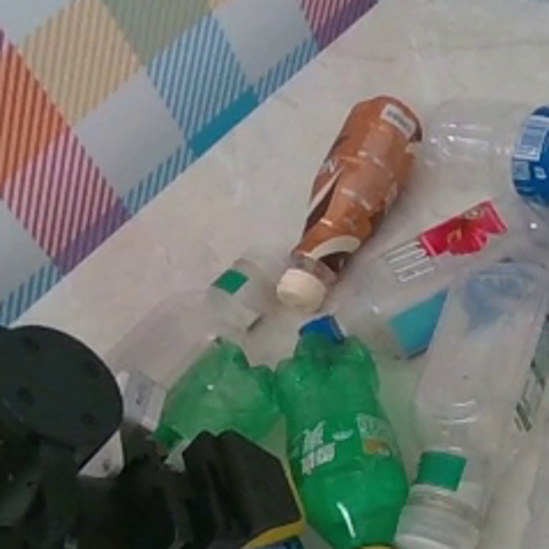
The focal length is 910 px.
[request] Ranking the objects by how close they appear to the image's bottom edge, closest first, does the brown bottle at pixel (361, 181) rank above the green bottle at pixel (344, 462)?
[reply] no
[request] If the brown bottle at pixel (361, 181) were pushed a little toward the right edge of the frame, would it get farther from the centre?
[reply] yes
